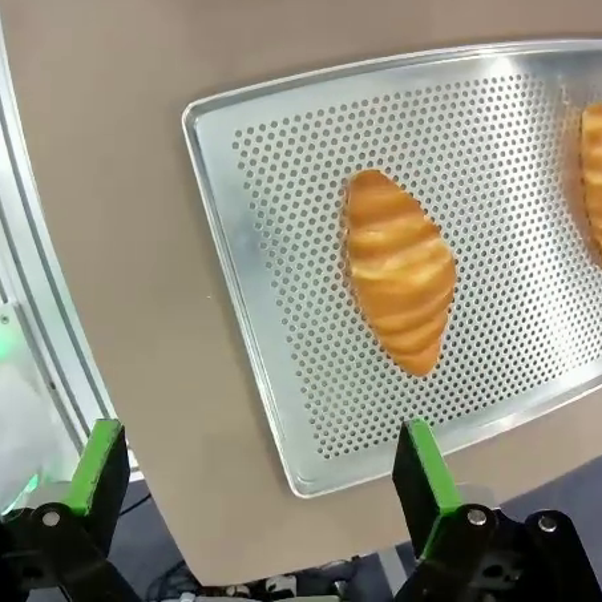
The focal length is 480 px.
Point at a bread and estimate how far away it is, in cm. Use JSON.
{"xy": [400, 259], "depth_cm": 28.7}
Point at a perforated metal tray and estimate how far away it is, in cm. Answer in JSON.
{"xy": [473, 126], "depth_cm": 31.3}
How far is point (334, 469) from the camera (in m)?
0.37
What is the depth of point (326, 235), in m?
0.33
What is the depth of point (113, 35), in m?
0.28
